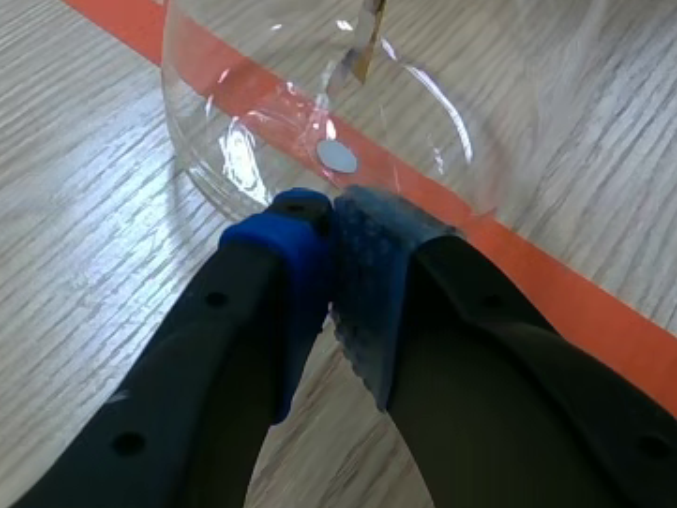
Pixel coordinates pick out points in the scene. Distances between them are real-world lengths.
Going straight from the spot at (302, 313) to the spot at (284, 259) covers 1.3 centimeters.
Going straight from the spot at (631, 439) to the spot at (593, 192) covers 14.7 centimeters.
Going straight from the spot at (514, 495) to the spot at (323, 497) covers 7.7 centimeters.
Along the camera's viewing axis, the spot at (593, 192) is 20.8 centimeters out.
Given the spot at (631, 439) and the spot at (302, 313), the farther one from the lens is the spot at (302, 313).
